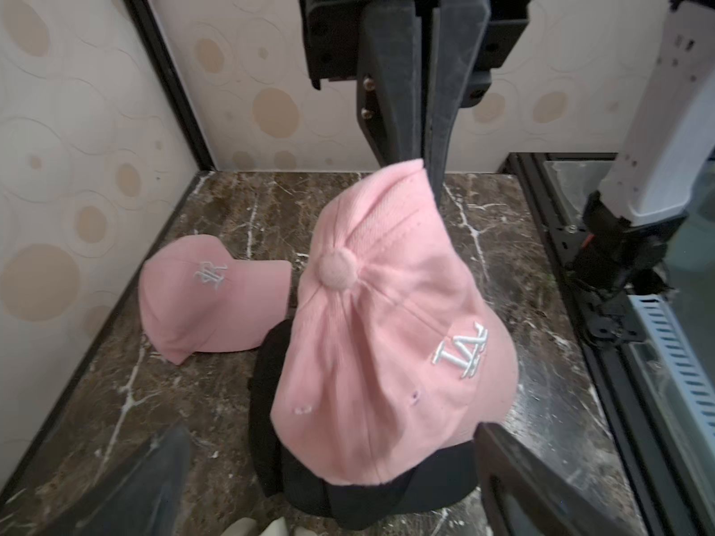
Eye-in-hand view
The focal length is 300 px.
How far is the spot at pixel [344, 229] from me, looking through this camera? 11.1 cm.
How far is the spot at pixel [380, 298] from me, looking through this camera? 10.9 cm.
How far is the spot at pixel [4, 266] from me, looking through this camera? 34.7 cm.
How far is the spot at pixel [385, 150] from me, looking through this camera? 15.5 cm.
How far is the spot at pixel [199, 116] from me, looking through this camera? 67.3 cm.
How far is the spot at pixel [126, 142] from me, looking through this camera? 52.1 cm.
